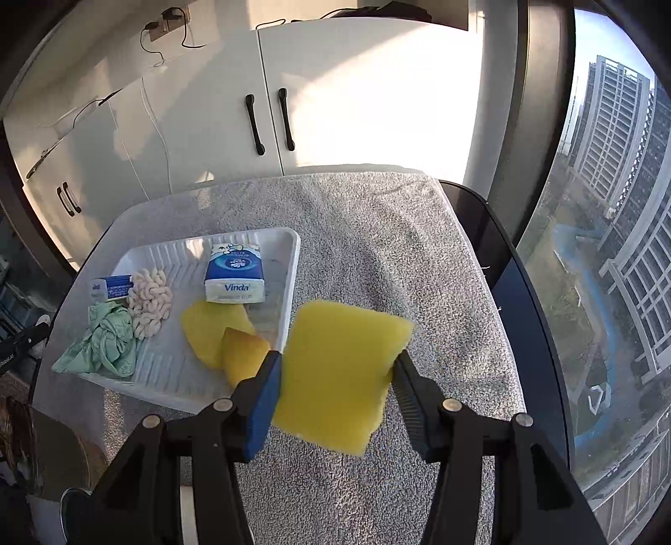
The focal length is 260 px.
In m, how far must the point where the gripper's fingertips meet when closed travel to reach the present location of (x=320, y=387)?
0.030

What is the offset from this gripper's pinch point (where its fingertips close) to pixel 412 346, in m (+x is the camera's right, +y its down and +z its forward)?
(0.063, 0.010, 0.078)

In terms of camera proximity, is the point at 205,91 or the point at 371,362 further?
the point at 205,91

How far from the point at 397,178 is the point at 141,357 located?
0.435 m

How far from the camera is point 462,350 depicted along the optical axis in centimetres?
20.3

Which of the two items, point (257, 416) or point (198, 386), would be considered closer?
point (257, 416)

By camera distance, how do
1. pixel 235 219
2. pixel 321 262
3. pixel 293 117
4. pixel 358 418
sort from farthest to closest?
pixel 293 117, pixel 235 219, pixel 321 262, pixel 358 418

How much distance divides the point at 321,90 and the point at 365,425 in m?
0.484

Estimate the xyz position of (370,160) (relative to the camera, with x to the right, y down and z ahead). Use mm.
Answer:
(68, -262, 465)

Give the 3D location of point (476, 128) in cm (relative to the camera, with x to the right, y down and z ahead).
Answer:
(28.1, -32.6, 38.3)

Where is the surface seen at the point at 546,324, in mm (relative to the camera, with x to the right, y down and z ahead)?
(232, 37, 212)

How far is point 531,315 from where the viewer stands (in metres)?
0.224

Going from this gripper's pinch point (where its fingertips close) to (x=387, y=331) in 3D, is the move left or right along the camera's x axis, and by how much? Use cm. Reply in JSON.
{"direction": "right", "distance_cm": 2.0}

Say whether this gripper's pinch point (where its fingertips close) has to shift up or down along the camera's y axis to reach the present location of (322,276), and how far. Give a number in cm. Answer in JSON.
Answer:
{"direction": "up", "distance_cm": 5.2}

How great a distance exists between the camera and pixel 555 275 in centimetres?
51.7

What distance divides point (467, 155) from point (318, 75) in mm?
335

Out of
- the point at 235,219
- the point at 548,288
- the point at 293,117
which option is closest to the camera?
the point at 235,219

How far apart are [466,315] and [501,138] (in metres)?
0.403

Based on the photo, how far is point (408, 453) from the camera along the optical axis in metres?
0.157

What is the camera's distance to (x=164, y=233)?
1.142ft

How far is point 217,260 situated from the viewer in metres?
0.220

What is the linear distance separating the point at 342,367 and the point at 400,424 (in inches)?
4.22

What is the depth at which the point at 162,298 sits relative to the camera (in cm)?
23.4

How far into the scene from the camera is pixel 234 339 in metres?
0.173

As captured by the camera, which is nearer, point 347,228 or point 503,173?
point 347,228

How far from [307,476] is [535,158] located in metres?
0.592

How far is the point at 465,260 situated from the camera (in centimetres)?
26.7
